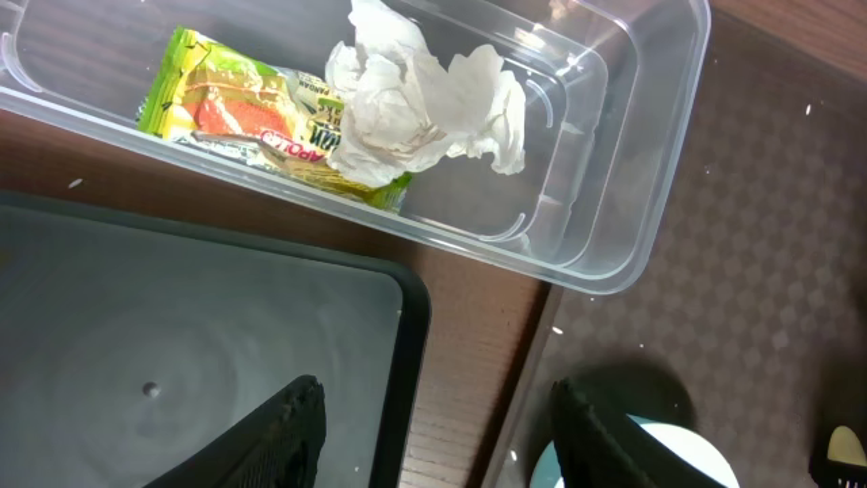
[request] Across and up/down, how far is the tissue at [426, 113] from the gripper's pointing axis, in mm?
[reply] 4 millimetres to the left; 39 millimetres up
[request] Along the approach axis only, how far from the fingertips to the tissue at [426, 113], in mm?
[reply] 129 millimetres
